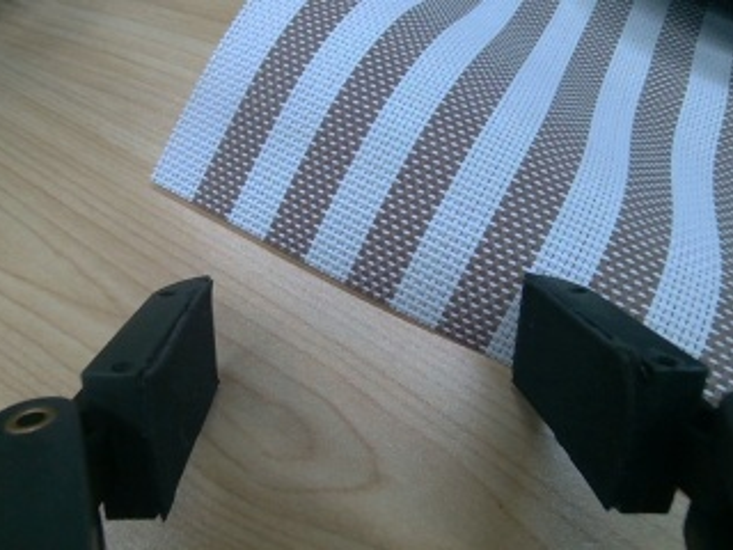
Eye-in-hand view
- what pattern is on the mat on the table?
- Brown and whitish stripes
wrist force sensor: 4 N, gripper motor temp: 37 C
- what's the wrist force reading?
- 4 N
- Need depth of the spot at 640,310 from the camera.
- About 10.0 cm.
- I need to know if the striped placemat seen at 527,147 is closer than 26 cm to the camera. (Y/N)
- Y.
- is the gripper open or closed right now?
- The gripper is open, with a wide gap between its jaws.
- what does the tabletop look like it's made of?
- Wood or wood-look laminate
